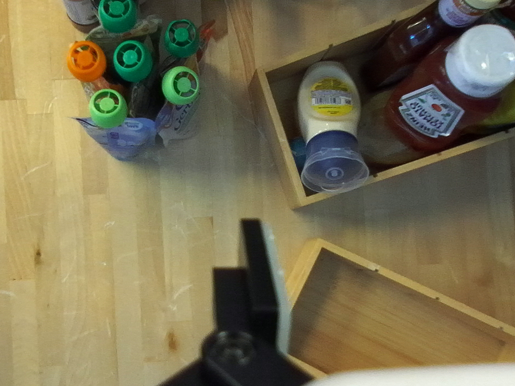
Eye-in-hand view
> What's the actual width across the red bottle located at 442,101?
approximately 7 centimeters
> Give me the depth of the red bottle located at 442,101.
approximately 50 centimeters
